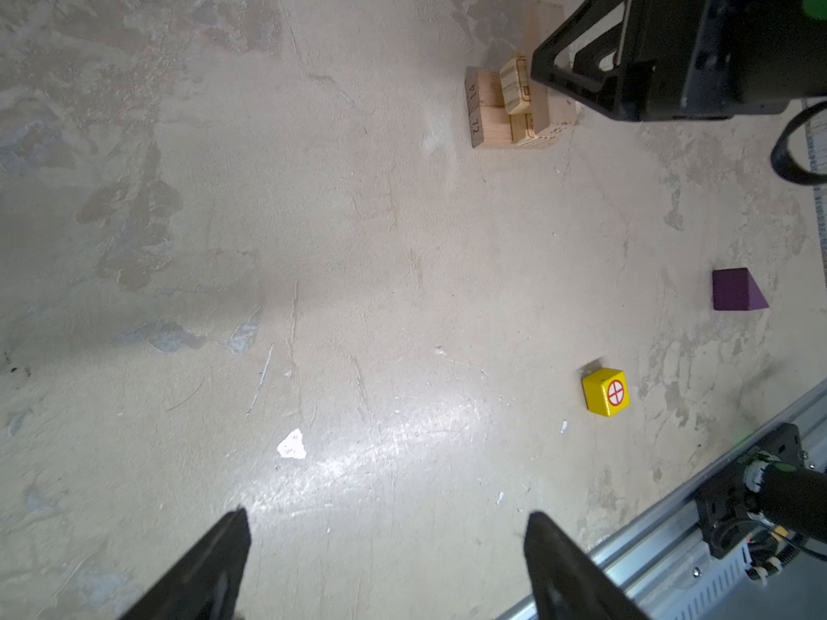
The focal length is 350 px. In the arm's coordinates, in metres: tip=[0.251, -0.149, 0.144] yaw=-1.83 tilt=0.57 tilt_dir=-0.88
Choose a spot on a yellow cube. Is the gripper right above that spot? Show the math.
Yellow cube: at (605, 386)
Going straight down, the gripper lands at: (308, 382)
Error right in the image: about 0.242 m
Error up in the image: about -0.021 m
Image right, in the arm's axes = (cos(yaw), sin(yaw)) = (cos(-1.83), sin(-1.83)) = (-0.256, -0.967)
Image up, in the arm's axes = (-sin(yaw), cos(yaw)) = (0.967, -0.256)
Move = error right * image right + error up * image up = 0.242 * (-0.256, -0.967) + (-0.021) * (0.967, -0.256) = (-0.082, -0.229) m
New position = tip + move = (0.251, -0.149) + (-0.082, -0.229) = (0.169, -0.378) m
Length of the move = sqrt((-0.082)^2 + (-0.229)^2) = 0.243 m
Lined up (within 0.02 m)? 0.243 >= 0.02, so no
